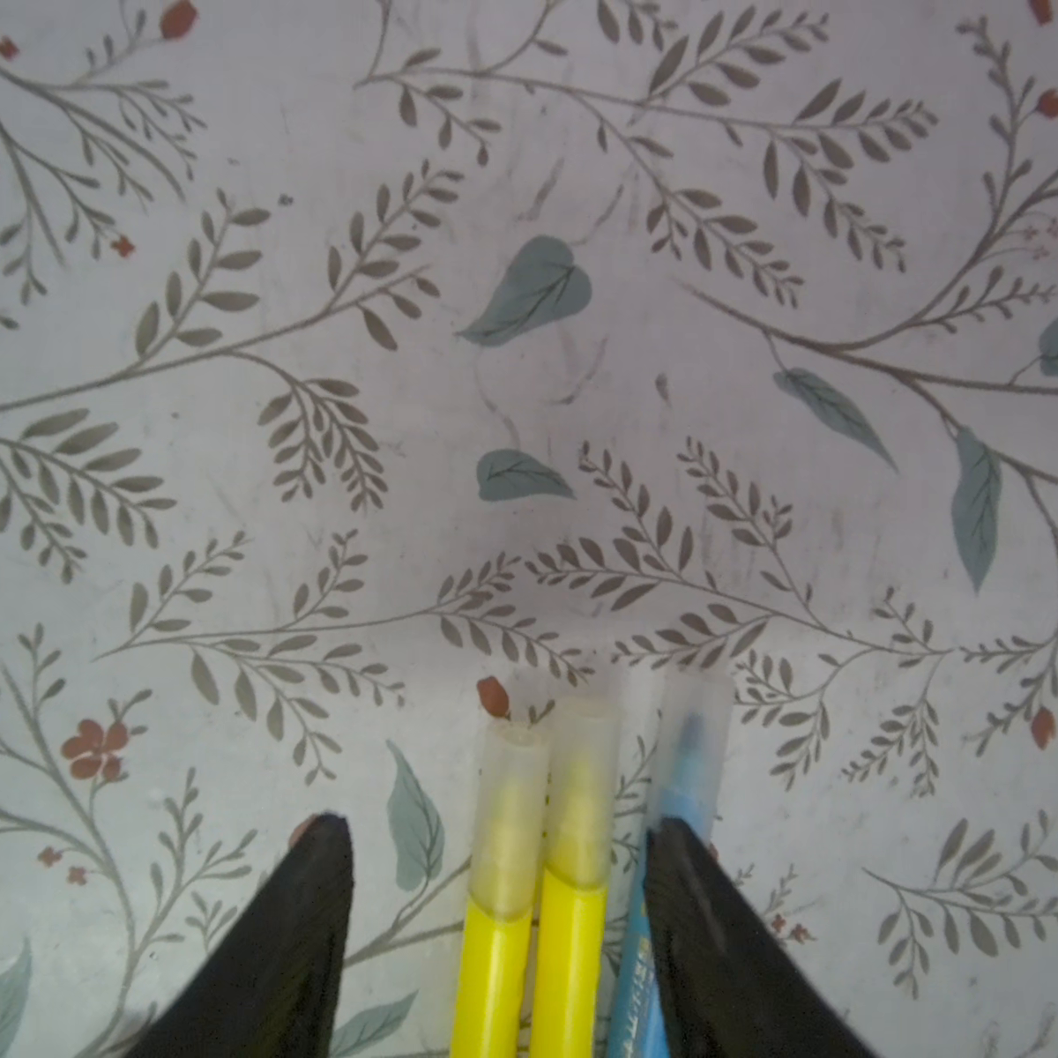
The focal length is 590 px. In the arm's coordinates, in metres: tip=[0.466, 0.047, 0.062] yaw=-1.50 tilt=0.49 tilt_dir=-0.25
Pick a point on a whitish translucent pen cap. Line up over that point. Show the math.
Whitish translucent pen cap: pixel (510, 805)
Spot straight below the gripper: (471, 751)
Error right in the image ~ 0.007 m
Error up in the image ~ -0.009 m
Image right, in the arm's axes = (cos(yaw), sin(yaw)) = (cos(-1.50), sin(-1.50)) = (0.071, -0.997)
Image up, in the arm's axes = (-sin(yaw), cos(yaw)) = (0.997, 0.071)
Move = error right * image right + error up * image up = 0.007 * (0.071, -0.997) + (-0.009) * (0.997, 0.071) = (-0.008, -0.008) m
Target = tip + move = (0.466, 0.047) + (-0.008, -0.008) = (0.458, 0.039) m
Length of the move = sqrt((-0.008)**2 + (-0.008)**2) = 0.011 m
Lined up before moving (within 0.02 m)? 0.011 < 0.02, so yes
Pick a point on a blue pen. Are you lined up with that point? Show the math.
Blue pen: pixel (635, 997)
Spot straight below the gripper: (471, 751)
Error right in the image ~ 0.038 m
Error up in the image ~ -0.056 m
Image right, in the arm's axes = (cos(yaw), sin(yaw)) = (cos(-1.50), sin(-1.50)) = (0.071, -0.997)
Image up, in the arm's axes = (-sin(yaw), cos(yaw)) = (0.997, 0.071)
Move = error right * image right + error up * image up = 0.038 * (0.071, -0.997) + (-0.056) * (0.997, 0.071) = (-0.053, -0.042) m
Target = tip + move = (0.466, 0.047) + (-0.053, -0.042) = (0.413, 0.005) m
Length of the move = sqrt((-0.053)**2 + (-0.042)**2) = 0.068 m
Lined up (within 0.02 m)? 0.068 >= 0.02, so no
